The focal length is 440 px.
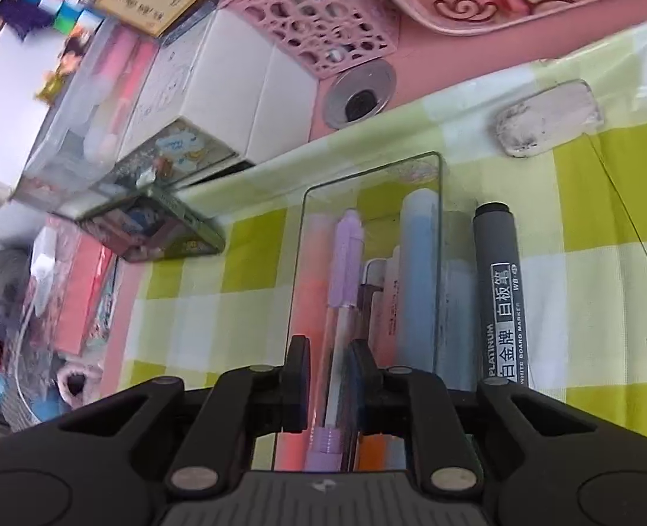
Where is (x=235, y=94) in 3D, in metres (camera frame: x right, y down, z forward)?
(-0.053, -0.101, 0.248)

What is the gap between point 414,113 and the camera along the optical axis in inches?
8.09

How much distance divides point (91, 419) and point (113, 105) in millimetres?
258

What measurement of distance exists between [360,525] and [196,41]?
0.895 feet

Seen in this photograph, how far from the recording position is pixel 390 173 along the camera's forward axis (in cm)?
18.4

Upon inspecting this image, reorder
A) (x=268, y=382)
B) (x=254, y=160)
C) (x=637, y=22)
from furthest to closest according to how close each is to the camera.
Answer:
(x=254, y=160), (x=637, y=22), (x=268, y=382)

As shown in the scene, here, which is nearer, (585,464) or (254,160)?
(585,464)

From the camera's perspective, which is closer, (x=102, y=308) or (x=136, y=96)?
(x=136, y=96)

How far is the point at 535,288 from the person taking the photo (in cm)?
17.0

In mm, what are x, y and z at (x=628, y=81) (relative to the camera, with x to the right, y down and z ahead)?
(142, -82, 156)

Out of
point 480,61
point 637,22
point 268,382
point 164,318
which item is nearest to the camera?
point 268,382

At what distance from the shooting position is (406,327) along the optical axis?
149mm

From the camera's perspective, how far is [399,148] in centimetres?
22.7

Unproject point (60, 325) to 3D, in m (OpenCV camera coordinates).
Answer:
(-0.372, 0.092, 0.541)

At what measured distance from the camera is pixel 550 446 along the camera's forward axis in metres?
0.062

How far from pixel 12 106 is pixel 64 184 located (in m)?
0.074

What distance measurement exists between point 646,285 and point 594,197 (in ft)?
0.149

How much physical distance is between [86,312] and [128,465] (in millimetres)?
617

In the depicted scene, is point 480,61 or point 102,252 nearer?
point 480,61

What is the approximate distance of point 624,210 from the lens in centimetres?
15.2

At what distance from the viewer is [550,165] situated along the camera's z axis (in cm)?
18.0

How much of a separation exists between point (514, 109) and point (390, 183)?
74 millimetres

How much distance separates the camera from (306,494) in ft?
0.180
